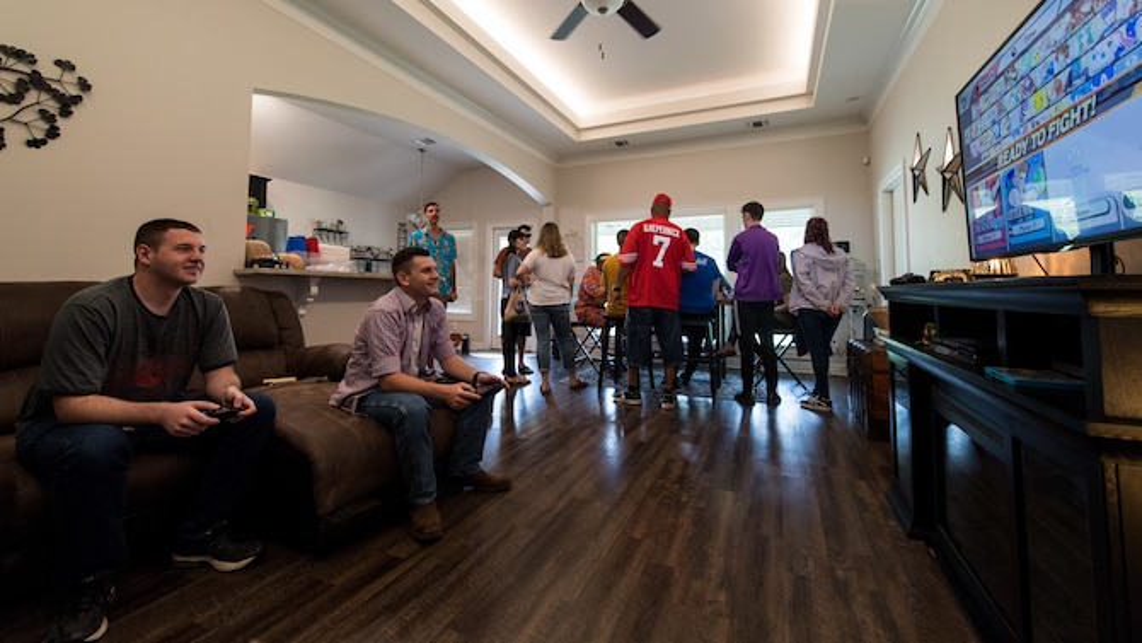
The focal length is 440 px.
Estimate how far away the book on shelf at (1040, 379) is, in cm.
82.2
